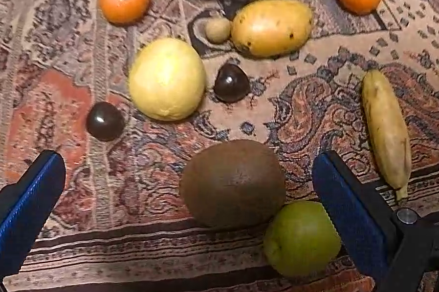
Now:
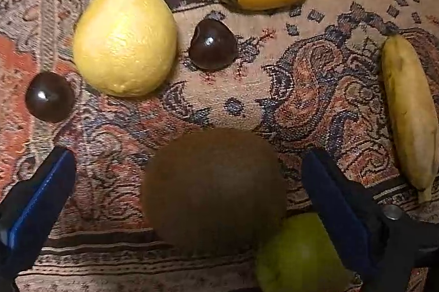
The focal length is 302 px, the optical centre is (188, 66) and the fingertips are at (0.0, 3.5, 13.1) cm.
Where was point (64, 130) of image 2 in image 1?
[116, 146]
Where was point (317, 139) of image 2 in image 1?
[310, 151]
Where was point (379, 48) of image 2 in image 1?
[361, 81]
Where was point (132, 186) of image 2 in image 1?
[170, 187]
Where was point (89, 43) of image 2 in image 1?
[143, 80]
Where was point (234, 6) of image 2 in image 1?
[247, 53]
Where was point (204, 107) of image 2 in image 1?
[225, 128]
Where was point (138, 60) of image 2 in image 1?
[178, 92]
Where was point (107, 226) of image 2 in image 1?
[149, 219]
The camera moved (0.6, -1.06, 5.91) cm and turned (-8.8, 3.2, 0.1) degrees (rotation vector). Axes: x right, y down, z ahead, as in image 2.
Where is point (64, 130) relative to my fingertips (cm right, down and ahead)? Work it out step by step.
In image 1: (116, 146)
Lens distortion: too large to triangulate
Depth by eye ≈ 16.6 cm
Right of the camera ≈ -7.4 cm
Down from the camera ≈ 3.8 cm
From the fingertips = (right, down, depth) - fingertips = (-7.4, 3.8, 16.6) - (0.0, 3.5, 13.1) = (-7.4, 0.3, 3.5) cm
Between the fingers? no
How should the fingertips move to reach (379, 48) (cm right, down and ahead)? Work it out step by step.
In image 1: (361, 81)
Lens distortion: too large to triangulate
Depth by eye ≈ 16.9 cm
Right of the camera ≈ 12.5 cm
Down from the camera ≈ -1.2 cm
From the fingertips = (right, down, depth) - fingertips = (12.5, -1.2, 16.9) - (0.0, 3.5, 13.1) = (12.5, -4.7, 3.8) cm
Between the fingers? no
